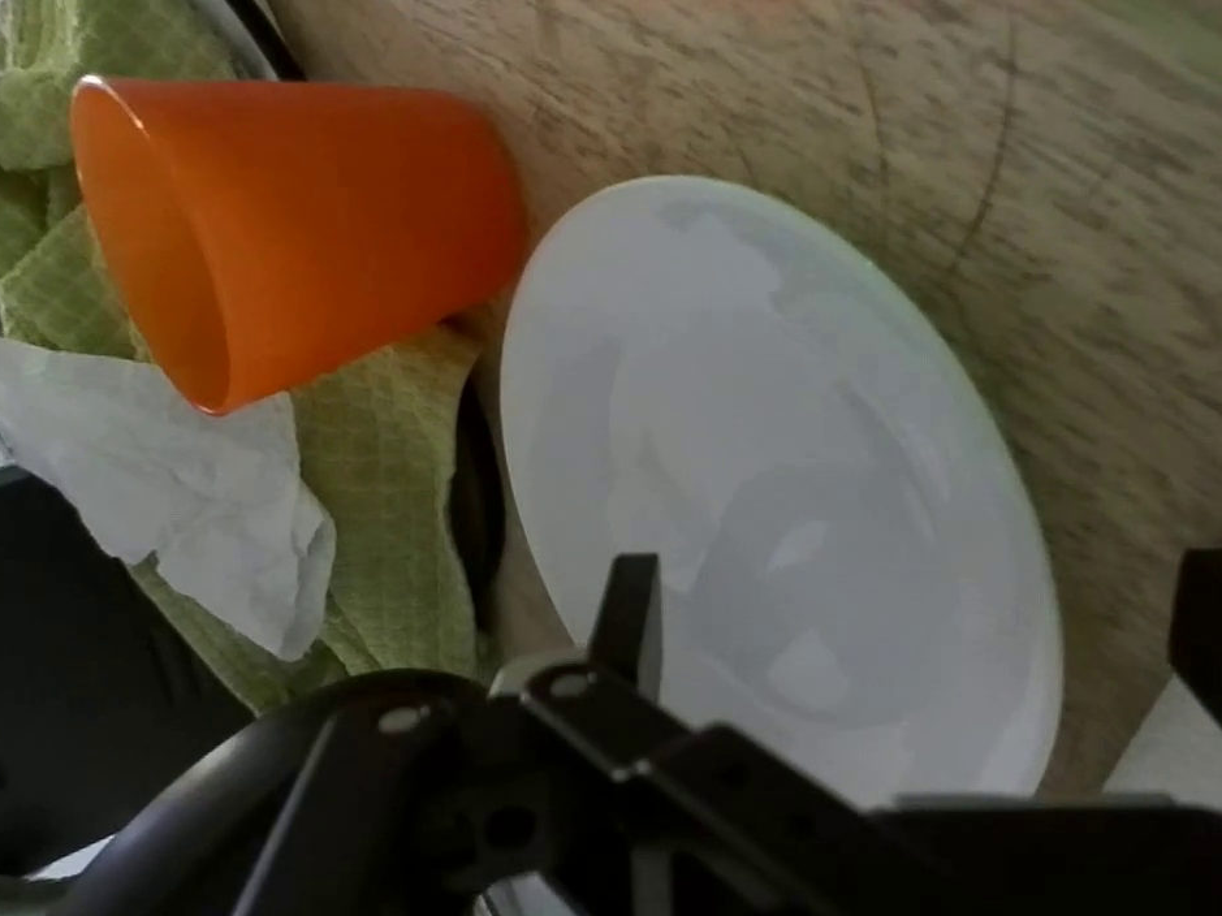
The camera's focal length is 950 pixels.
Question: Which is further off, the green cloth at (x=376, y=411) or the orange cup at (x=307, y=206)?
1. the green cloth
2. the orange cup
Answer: 1.

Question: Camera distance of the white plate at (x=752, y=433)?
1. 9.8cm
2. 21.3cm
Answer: 2.

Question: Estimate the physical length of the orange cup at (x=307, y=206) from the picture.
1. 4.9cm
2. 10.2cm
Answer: 2.

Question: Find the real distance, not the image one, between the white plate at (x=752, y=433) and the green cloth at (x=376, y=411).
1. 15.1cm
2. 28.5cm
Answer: 1.

